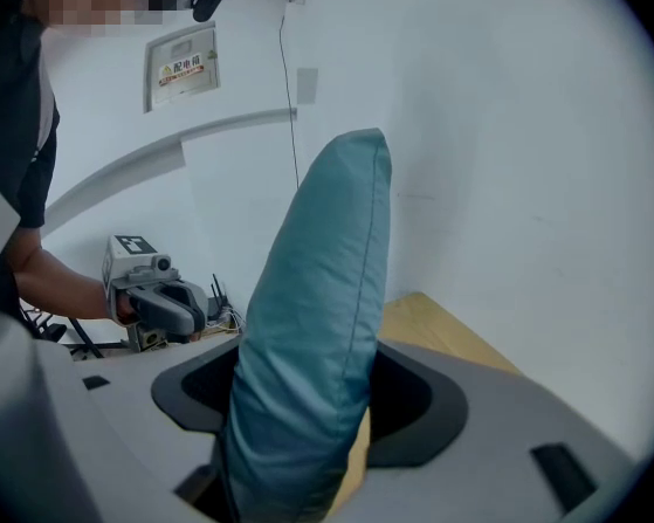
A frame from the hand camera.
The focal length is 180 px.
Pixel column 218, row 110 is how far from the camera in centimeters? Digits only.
63
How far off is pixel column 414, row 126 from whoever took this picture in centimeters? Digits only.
32
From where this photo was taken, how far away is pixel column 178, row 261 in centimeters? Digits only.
96
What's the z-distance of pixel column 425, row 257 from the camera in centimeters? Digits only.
42
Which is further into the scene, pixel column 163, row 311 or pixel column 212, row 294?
pixel column 212, row 294
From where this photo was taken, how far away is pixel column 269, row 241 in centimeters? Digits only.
104
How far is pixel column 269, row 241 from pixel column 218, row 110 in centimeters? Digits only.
79
